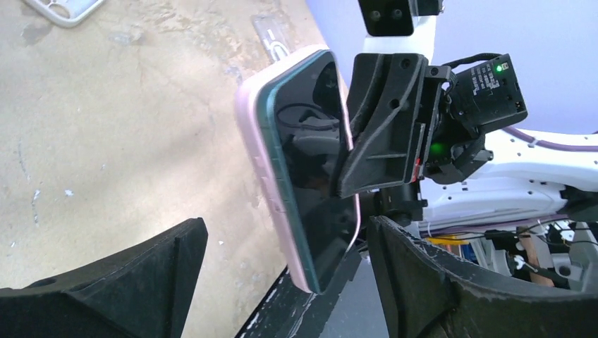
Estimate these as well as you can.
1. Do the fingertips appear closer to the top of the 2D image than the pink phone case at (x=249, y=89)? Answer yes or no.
No.
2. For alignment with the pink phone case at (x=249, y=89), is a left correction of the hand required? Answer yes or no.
Yes.
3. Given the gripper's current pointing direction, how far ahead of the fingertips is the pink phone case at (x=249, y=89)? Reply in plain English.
In the gripper's forward direction, the gap from the tips to the pink phone case at (x=249, y=89) measures 3.2 cm.
